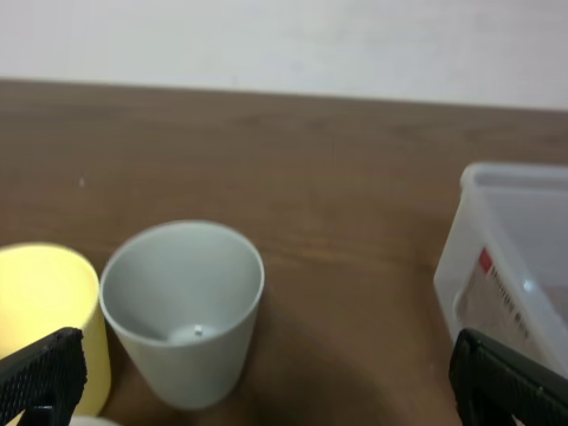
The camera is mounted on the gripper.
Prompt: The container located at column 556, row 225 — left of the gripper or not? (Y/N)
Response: N

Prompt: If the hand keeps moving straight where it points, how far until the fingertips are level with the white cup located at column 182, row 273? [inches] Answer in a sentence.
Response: Only counting the approach direction, the white cup located at column 182, row 273 is forward of the fingertip plane by 4.9 in.

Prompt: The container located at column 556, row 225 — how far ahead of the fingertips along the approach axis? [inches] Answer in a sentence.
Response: Looking down the gripper's axis, the fingertips are behind the container located at column 556, row 225 by 6.7 in.

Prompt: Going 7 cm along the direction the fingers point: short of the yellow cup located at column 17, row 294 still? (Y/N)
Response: Y

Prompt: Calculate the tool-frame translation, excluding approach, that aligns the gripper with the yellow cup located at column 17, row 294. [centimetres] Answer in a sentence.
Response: The sideways and vertical offset from the gripper's axis to the yellow cup located at column 17, row 294 is 13.3 cm to the left and 5.5 cm down.

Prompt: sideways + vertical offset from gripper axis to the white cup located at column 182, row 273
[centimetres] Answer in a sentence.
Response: To line the gripper up with the white cup located at column 182, row 273 in its own frame, it should move 5.1 cm to the left and 6.3 cm down.

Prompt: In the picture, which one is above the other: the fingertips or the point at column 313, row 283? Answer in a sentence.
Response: In the picture, the point at column 313, row 283 is above the fingertips.

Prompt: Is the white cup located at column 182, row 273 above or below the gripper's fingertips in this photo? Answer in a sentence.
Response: The white cup located at column 182, row 273 appears above the gripper's fingertips in the photo.

